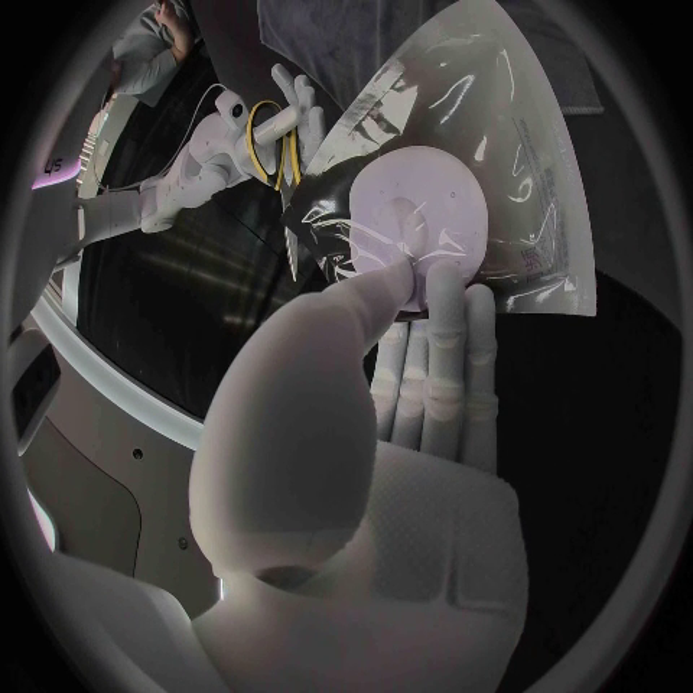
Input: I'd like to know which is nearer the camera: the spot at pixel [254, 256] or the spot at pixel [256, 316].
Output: The spot at pixel [254, 256].
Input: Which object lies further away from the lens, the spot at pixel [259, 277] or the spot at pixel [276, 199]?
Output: The spot at pixel [259, 277].
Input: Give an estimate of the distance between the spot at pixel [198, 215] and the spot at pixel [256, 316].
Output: 62.1 centimeters.
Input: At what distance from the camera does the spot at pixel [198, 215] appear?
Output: 75.7 centimeters.
